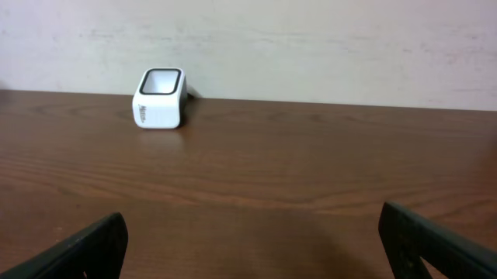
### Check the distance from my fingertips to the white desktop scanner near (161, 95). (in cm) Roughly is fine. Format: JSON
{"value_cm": 42}

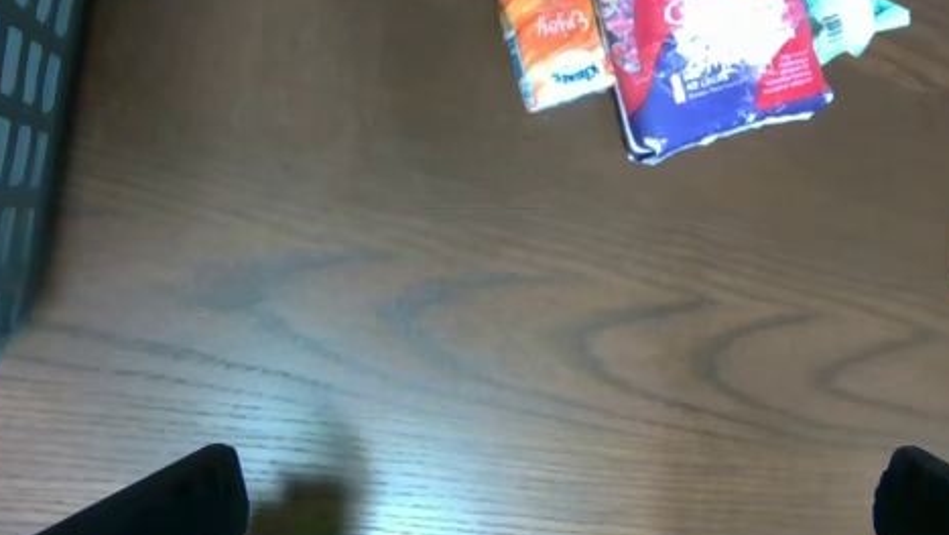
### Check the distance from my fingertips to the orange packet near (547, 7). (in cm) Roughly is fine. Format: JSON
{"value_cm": 34}

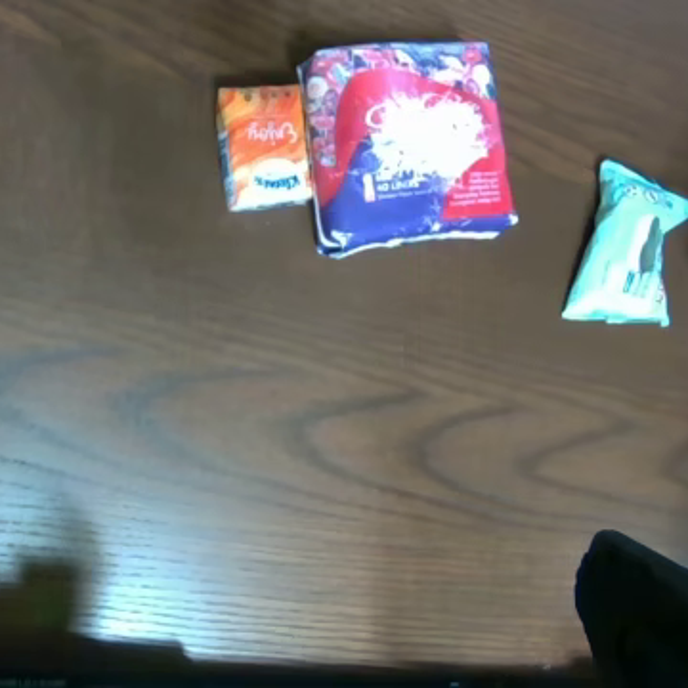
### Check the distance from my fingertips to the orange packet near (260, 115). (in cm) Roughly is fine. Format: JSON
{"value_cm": 34}

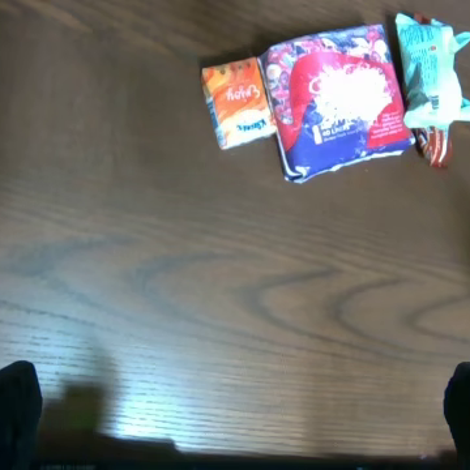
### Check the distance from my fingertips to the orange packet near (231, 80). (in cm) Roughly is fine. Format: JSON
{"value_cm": 34}

